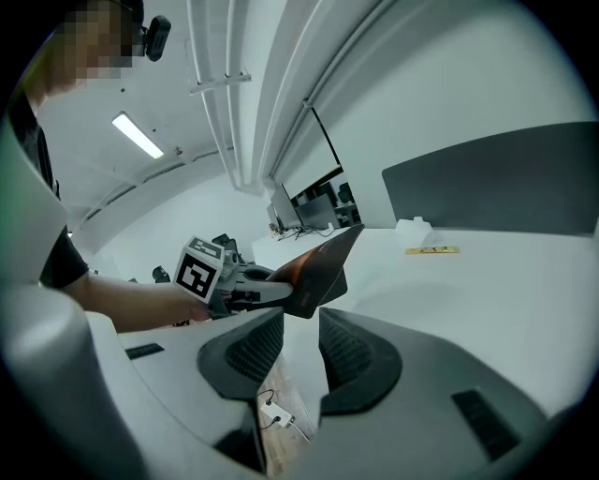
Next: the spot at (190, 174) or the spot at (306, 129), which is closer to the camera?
the spot at (306, 129)
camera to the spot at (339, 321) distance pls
~8.6 cm
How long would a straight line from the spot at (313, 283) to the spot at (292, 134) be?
~158.5 cm
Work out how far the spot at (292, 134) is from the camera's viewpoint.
~129.2 cm
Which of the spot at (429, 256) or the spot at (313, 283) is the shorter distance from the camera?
the spot at (313, 283)
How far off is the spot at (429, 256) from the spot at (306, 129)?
~134.9 cm
